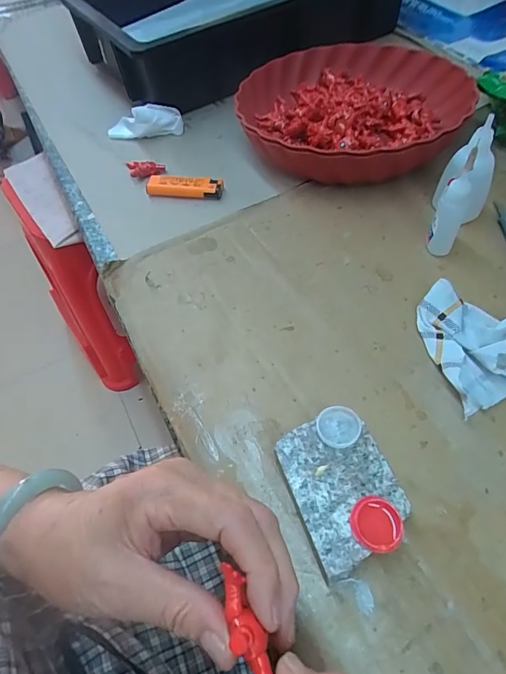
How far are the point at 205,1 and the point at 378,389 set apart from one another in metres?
0.848

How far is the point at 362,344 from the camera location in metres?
0.323

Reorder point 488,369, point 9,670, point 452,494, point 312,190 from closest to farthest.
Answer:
point 9,670 < point 452,494 < point 488,369 < point 312,190

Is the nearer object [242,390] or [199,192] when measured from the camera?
[242,390]

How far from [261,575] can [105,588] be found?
6.6 centimetres

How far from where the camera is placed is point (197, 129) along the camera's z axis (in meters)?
0.534

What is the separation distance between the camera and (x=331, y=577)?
0.725 ft

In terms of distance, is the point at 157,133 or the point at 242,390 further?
the point at 157,133

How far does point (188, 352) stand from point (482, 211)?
304 millimetres

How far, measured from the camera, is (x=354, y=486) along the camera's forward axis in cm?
24.5

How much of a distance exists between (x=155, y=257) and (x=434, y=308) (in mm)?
246

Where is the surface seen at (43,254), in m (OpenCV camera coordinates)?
(-0.445, -0.176, 0.887)

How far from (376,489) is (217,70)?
24.93 inches

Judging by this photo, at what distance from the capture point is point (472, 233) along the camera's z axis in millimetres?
378

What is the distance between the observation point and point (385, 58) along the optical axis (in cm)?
52.5

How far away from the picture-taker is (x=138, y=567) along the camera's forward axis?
7.03 inches

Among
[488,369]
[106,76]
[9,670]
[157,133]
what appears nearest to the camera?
[9,670]

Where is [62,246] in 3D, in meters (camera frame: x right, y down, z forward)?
(-0.375, -0.178, 0.824)

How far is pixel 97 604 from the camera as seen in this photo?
0.172 m

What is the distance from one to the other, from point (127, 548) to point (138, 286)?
237 millimetres

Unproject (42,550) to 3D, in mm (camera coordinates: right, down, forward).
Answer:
(-94, 96, 187)

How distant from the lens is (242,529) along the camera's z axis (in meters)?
0.169

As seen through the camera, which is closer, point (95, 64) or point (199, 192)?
point (199, 192)
